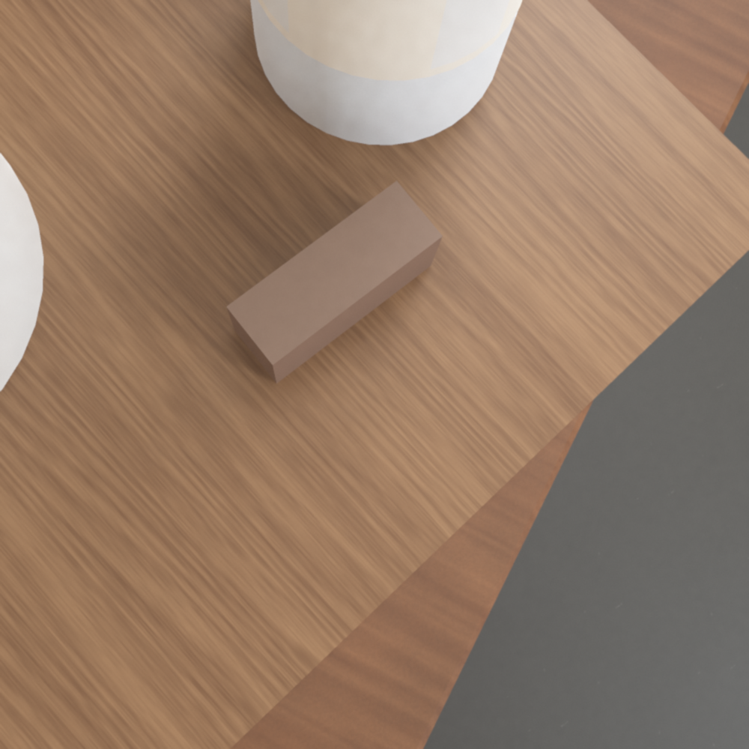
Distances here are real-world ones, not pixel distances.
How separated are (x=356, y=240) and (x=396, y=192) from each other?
0.056ft

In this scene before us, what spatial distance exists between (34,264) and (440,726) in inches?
39.68

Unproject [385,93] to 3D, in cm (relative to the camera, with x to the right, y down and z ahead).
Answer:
(0.3, -7.5, 25.7)

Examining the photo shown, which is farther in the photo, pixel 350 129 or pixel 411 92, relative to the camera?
pixel 350 129

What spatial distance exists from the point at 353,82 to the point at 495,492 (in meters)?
0.118

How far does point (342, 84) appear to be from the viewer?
256mm

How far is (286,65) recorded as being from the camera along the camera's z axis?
26.5cm

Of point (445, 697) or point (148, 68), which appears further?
point (148, 68)

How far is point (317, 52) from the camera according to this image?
24.5 centimetres

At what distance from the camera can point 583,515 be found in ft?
3.968

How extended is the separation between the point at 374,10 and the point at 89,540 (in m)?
0.155

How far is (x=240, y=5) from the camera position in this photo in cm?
29.5

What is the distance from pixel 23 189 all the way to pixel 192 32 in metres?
0.070

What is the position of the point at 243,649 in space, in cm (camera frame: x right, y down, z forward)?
(-3.5, 7.4, 26.0)

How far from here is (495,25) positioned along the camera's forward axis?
243 mm

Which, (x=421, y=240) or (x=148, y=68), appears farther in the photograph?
(x=148, y=68)

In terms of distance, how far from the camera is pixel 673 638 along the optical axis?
1.188m

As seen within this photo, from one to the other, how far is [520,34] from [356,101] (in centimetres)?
6.9

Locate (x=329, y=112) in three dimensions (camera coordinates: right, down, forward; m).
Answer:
(-0.013, -0.074, 0.275)

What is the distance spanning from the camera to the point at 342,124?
279 millimetres

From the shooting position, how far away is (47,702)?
25.4 cm
